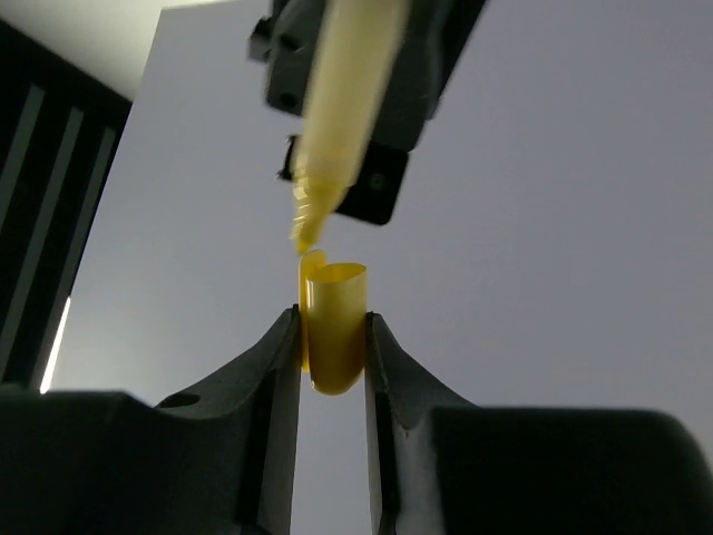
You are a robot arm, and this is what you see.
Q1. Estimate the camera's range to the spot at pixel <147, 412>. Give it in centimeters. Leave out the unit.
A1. 4

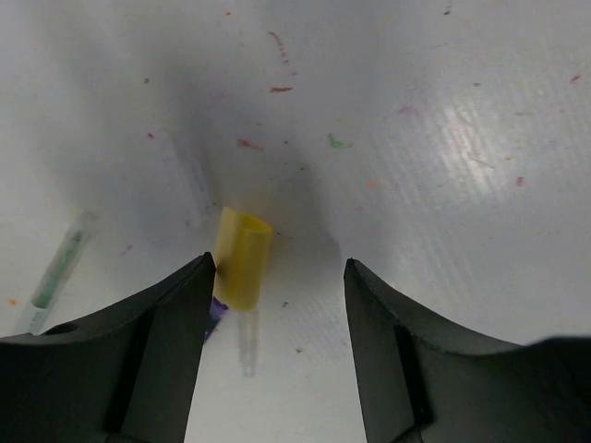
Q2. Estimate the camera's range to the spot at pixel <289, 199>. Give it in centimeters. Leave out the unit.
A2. 16

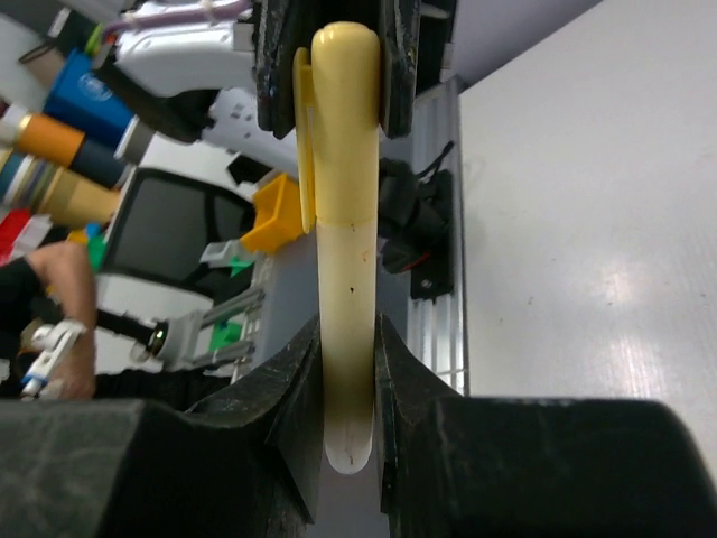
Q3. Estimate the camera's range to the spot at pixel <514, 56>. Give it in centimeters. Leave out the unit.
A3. 70

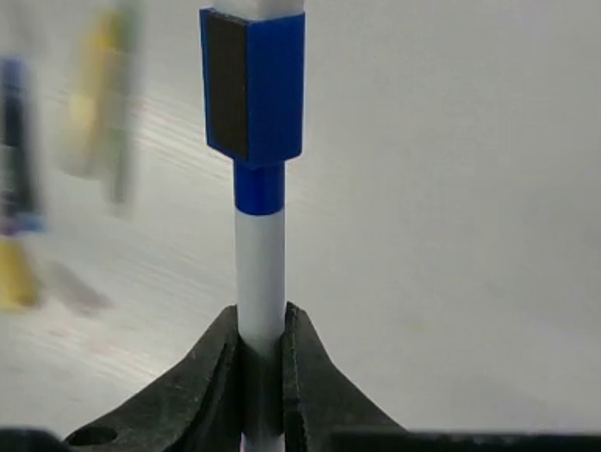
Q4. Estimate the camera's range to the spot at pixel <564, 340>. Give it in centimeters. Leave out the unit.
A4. 33

